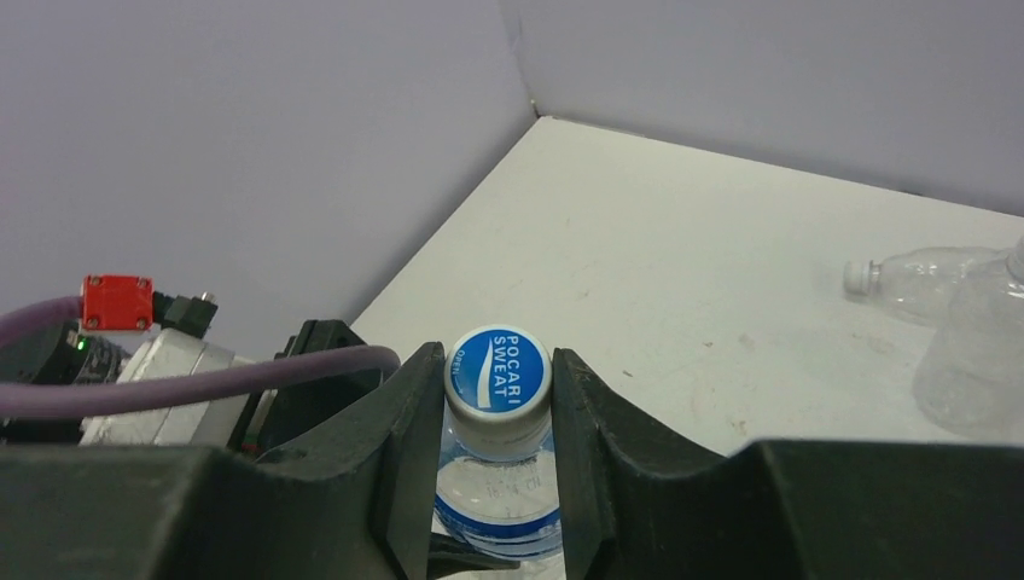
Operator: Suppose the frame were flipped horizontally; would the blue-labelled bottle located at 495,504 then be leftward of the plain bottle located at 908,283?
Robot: No.
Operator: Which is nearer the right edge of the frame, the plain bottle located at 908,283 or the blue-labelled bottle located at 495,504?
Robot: The plain bottle.
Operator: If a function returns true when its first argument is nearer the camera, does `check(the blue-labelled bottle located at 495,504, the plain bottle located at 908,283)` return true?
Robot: Yes.
